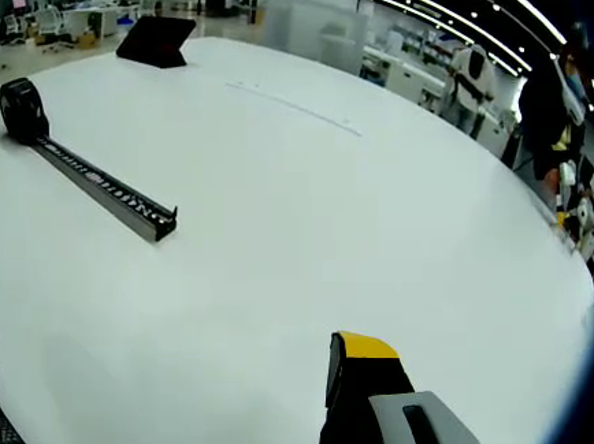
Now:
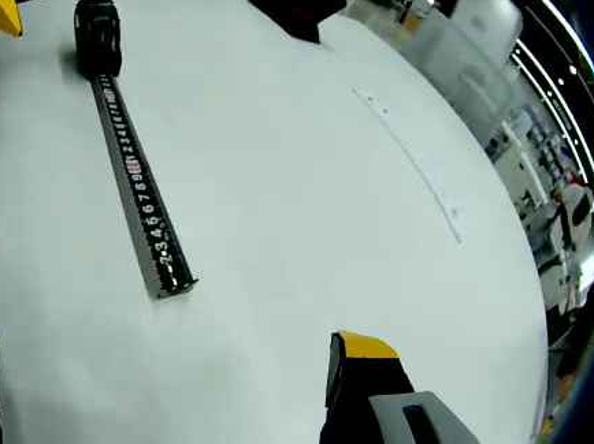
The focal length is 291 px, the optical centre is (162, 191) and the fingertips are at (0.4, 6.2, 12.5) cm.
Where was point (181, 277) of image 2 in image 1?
[164, 216]
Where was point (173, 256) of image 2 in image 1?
[151, 208]
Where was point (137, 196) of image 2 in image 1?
[107, 190]
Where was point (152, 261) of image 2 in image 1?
[139, 219]
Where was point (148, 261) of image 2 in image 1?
[135, 221]
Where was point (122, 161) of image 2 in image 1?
[84, 178]
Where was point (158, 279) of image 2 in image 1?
[149, 227]
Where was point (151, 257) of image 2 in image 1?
[136, 217]
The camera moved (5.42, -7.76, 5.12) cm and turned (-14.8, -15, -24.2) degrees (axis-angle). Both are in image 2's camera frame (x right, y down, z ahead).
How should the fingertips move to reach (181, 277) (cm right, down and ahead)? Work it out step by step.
Same point in image 1: (164, 216)
Lens distortion: small
With the camera's turn undone = (164, 216) rotated by (14.8, 15, 24.2) degrees = (246, 157)
Shift in y = 157 - 277 = -120 px
Pixels from centre = 157 - 191 = -34 px
Depth = (focal length × move down - pixels from centre × move ahead) / shift = (291 × (-7.76) - (-34) × 5.12) / (-120) = (-2258.16 - (-174.08)) / (-120) = -2084.08 / (-120) = 17.4 cm
Right of the camera ≈ 1.2 cm
Down from the camera ≈ 5.3 cm
Offset = (right, down, depth) - fingertips = (1.2, 5.3, 17.4) - (0.4, 6.2, 12.5) = (0.8, -0.9, 4.9) cm
Between the fingers? no
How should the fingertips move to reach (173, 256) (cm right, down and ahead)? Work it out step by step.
Same point in image 1: (151, 208)
Lens distortion: small
With the camera's turn undone = (151, 208) rotated by (14.8, 15, 24.2) degrees = (237, 144)
Shift in y = 144 - 256 = -112 px
Pixels from centre = 144 - 191 = -47 px
Depth = (focal length × move down - pixels from centre × move ahead) / shift = (291 × (-7.76) - (-47) × 5.12) / (-112) = (-2258.16 - (-240.64)) / (-112) = -2017.52 / (-112) = 18.0 cm
Right of the camera = (x - centre x) × depth / focal length = (173 - 162) × 18.0 / 291 = 0.7 cm
Down from the camera = (y - centre y) × depth / focal length = (256 - 191) × 18.0 / 291 = 4.0 cm
Offset = (right, down, depth) - fingertips = (0.7, 4.0, 18.0) - (0.4, 6.2, 12.5) = (0.3, -2.2, 5.5) cm
Between the fingers? no
